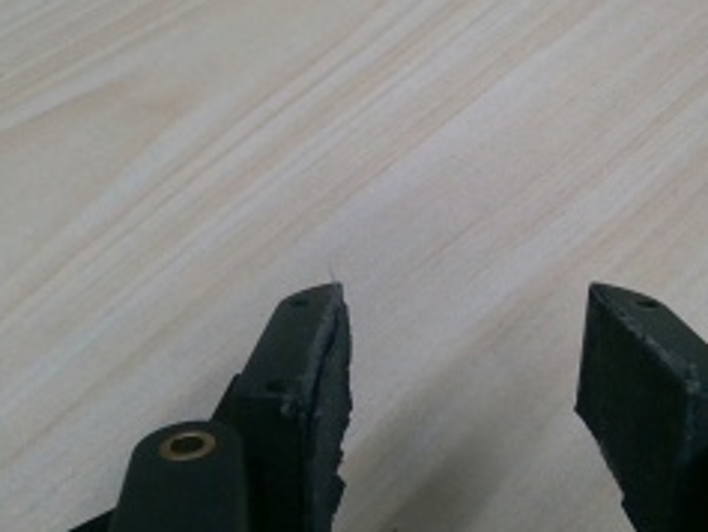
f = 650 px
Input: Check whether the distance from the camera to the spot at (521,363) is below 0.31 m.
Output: Yes
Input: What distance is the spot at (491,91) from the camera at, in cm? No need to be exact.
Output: Close to 17 cm.
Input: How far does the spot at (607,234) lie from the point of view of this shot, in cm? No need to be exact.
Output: The spot at (607,234) sits about 15 cm away.
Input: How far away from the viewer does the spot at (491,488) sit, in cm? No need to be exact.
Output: The spot at (491,488) sits about 12 cm away.
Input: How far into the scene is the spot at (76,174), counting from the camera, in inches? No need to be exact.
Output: Roughly 6 in from the viewpoint.
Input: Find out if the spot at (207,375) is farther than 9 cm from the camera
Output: Yes
